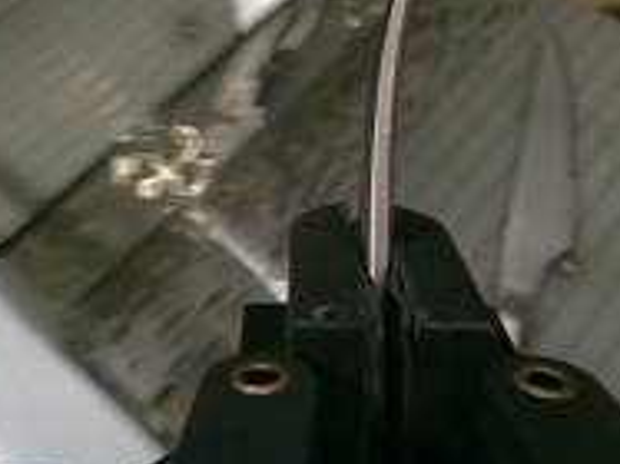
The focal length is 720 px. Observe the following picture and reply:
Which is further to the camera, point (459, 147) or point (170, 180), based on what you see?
point (459, 147)

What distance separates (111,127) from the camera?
10.87 inches

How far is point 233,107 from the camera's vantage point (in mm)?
194

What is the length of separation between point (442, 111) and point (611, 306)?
9.2 cm

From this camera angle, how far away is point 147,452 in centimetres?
21.9

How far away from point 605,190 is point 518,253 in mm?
41

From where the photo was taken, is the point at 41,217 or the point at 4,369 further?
the point at 4,369

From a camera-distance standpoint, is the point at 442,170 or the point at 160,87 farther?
the point at 160,87

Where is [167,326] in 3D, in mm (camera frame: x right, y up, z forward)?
(-47, -31, 238)

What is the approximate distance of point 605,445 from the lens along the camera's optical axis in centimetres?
6.2

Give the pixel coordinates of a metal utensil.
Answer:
[396,61]

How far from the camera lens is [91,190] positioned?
0.180 meters

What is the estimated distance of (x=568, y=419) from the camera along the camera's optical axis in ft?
0.215

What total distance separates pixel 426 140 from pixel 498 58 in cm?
5.1

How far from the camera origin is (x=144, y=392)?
0.746ft

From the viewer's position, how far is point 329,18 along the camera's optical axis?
0.212m

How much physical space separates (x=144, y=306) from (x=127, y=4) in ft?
0.466

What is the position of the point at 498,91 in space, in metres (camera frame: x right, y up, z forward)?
(0.072, 0.054, 0.278)
